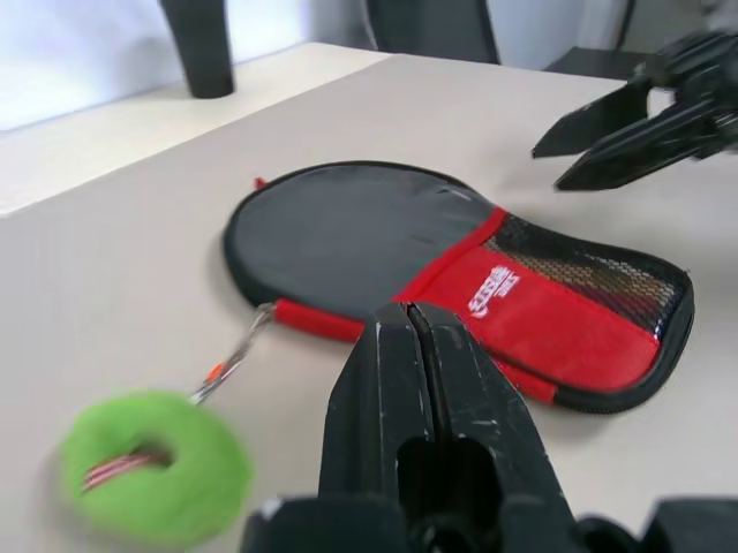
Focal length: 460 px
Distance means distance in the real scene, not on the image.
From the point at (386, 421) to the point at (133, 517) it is 14.1 centimeters.
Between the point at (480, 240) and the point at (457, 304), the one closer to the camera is the point at (457, 304).
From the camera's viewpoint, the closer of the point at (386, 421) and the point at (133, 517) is the point at (386, 421).
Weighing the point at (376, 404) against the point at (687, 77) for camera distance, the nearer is the point at (376, 404).
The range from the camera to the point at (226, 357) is 24.0 centimeters.
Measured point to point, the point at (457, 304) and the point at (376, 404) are 17.5 centimeters apart.
